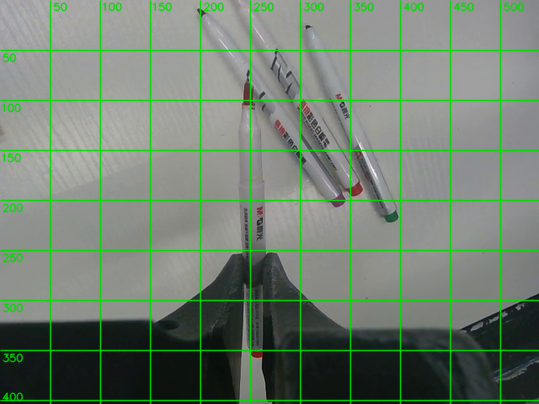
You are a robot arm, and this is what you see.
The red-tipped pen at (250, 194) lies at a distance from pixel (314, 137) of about 85 millimeters.
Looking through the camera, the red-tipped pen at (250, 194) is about 117 millimeters away.
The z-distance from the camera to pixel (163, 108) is 172 millimeters.
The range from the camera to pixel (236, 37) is 169 millimeters.
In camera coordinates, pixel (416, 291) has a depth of 247 millimeters.
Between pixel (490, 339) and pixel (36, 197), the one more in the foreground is pixel (36, 197).
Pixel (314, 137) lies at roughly 188 millimeters from the camera.
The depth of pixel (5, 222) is 172 millimeters.
